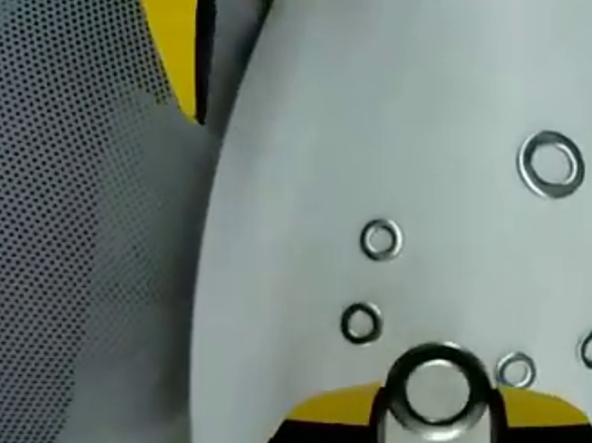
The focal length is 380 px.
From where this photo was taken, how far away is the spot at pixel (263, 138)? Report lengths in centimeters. Approx. 20.5 cm.
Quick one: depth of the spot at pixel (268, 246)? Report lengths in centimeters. Approx. 19.0 cm.
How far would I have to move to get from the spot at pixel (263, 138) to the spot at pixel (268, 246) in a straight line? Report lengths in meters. Approx. 0.058 m.
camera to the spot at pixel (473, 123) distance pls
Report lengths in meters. Approx. 0.171 m.
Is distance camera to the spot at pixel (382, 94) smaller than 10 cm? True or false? False.
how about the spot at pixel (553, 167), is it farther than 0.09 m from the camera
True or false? True.
